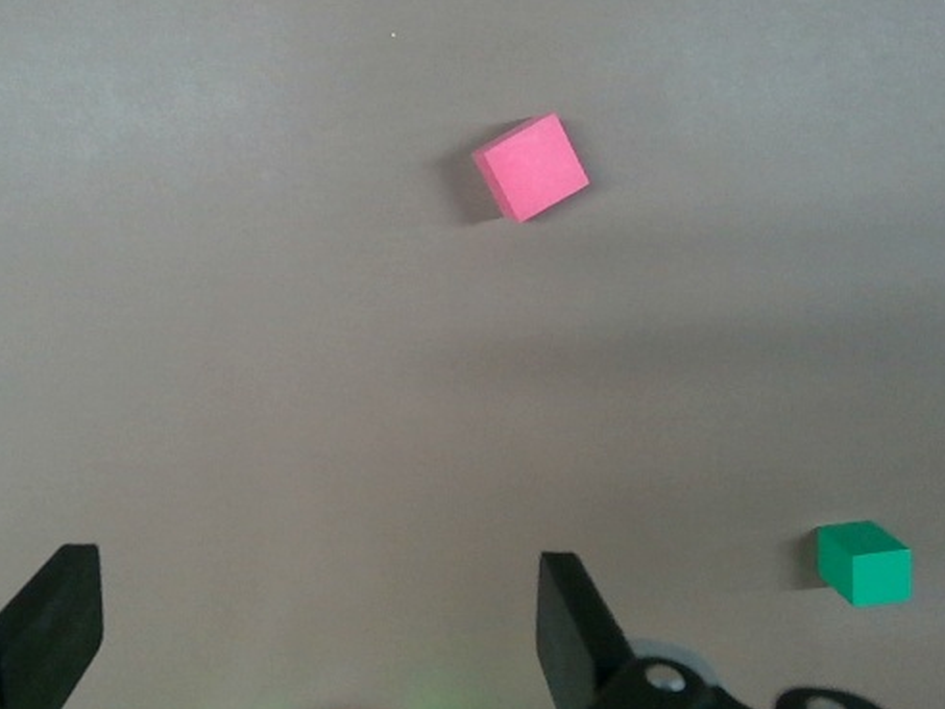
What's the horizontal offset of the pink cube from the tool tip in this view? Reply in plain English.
Should be 12.9 cm right.

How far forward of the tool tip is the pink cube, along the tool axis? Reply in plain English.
I'd say 39.8 cm.

